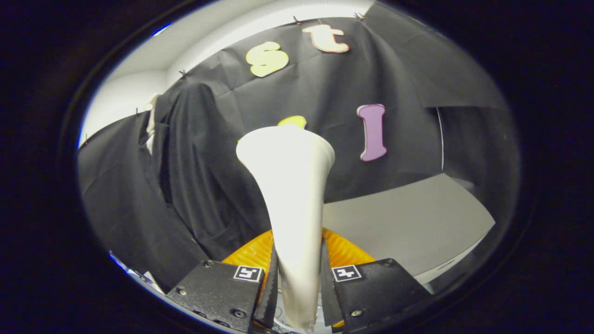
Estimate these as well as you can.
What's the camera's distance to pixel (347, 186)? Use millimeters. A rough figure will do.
736 millimetres
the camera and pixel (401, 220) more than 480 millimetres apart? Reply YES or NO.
NO
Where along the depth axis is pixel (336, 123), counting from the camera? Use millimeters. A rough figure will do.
626 millimetres
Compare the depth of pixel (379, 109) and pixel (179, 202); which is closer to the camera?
pixel (179, 202)
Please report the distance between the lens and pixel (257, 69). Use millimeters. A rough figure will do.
558 millimetres
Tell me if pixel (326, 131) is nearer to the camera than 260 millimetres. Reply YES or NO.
NO
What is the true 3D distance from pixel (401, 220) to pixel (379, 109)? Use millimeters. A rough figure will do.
560 millimetres
